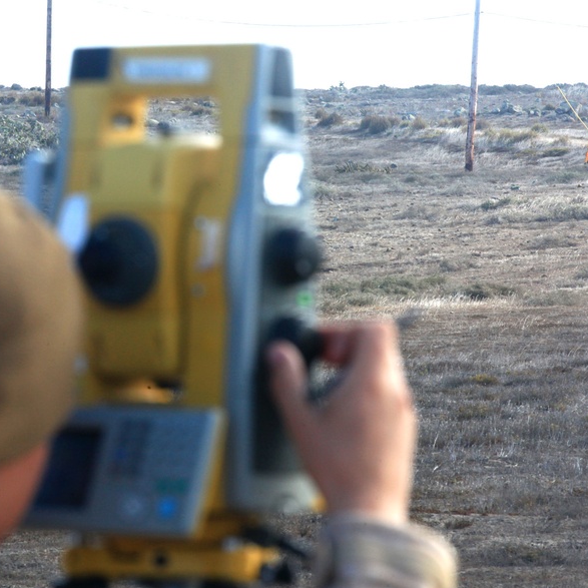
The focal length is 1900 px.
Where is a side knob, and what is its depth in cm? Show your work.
Pixel: (119, 261)
Edges: (119, 217), (119, 307)
Size in pixels = 307 − 217 = 90 px
Actual size ≈ 6.0 cm
Distance = focal length × actual size ÷ size in pixels = 1900 × 6.0 ÷ 90 = 126.7 cm
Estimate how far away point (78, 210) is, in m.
1.325
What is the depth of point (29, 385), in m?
1.017
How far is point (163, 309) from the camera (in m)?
1.298
